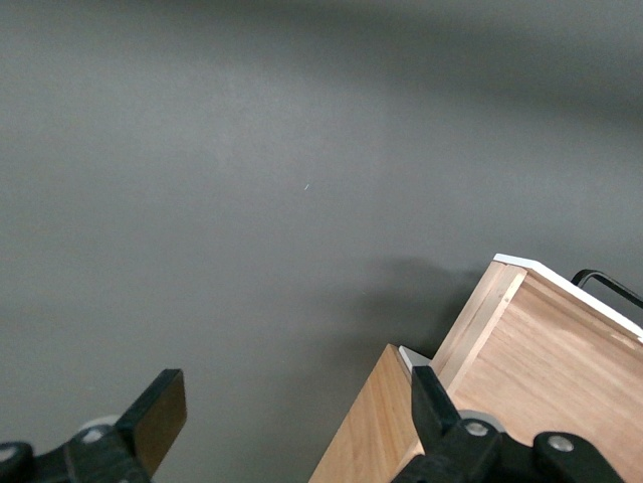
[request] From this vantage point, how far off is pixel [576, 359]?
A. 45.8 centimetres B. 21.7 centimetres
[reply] A. 45.8 centimetres
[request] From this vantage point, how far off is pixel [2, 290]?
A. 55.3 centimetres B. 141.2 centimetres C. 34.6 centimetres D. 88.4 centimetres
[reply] A. 55.3 centimetres
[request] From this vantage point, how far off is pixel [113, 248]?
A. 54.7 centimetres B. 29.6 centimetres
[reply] A. 54.7 centimetres
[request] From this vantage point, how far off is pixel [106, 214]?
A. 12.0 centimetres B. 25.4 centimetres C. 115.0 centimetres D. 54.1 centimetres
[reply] D. 54.1 centimetres
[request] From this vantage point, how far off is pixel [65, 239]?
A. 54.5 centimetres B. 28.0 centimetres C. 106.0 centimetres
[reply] A. 54.5 centimetres
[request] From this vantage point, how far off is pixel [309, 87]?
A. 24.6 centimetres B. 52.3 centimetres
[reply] B. 52.3 centimetres
